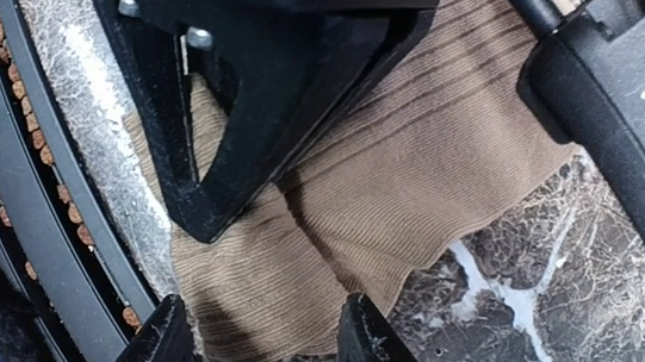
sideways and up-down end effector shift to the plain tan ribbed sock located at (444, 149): 6 cm right, 3 cm up
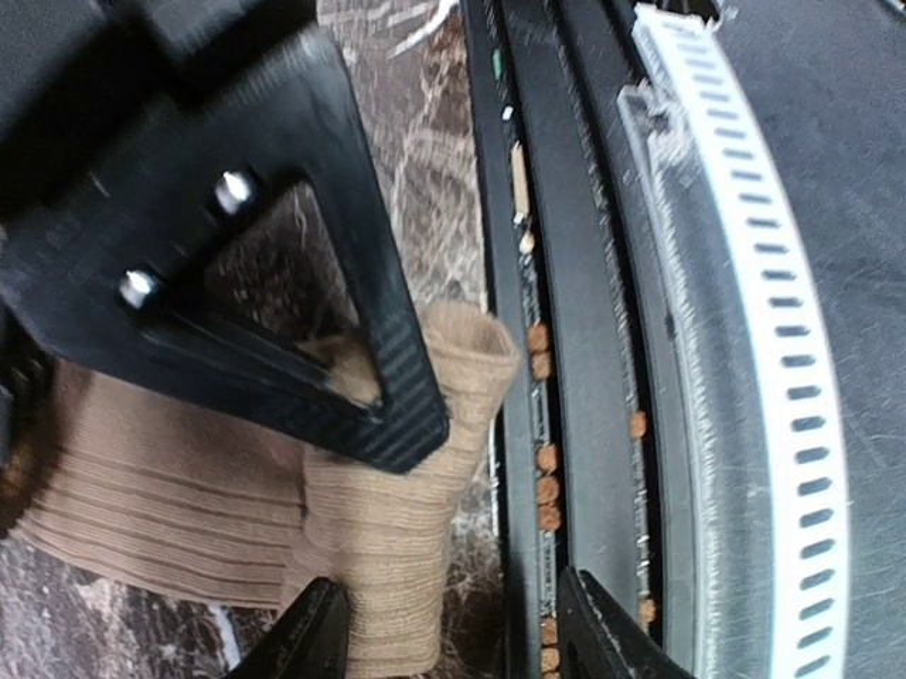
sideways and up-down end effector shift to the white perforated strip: 11 cm right, 14 cm up
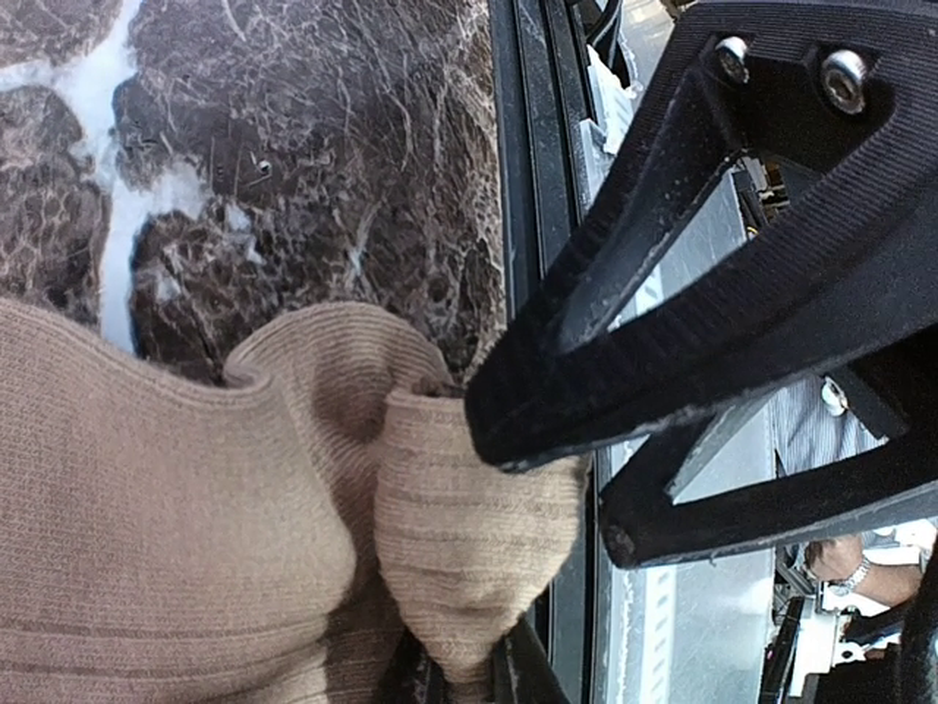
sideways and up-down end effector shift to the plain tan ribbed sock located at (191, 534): 4 cm left, 4 cm up
